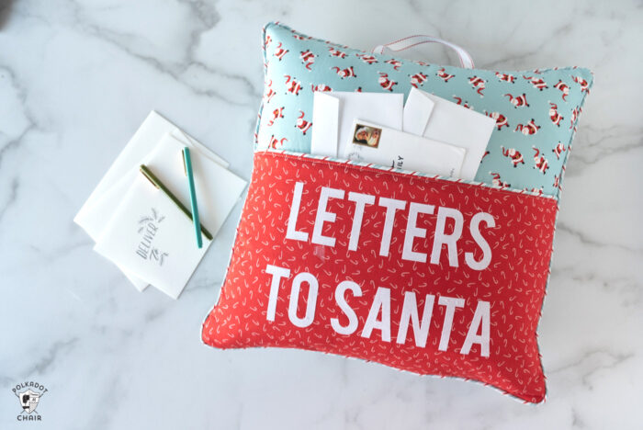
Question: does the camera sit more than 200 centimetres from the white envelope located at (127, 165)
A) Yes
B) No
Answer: B

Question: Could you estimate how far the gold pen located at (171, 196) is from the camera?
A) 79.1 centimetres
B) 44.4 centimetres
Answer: A

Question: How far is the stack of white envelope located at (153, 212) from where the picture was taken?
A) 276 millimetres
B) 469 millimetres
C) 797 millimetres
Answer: C

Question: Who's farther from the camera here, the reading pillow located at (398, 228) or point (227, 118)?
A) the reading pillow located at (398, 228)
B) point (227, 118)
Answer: B

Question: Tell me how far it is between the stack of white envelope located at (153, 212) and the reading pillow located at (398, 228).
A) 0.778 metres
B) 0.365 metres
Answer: B

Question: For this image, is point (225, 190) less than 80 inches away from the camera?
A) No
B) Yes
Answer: B

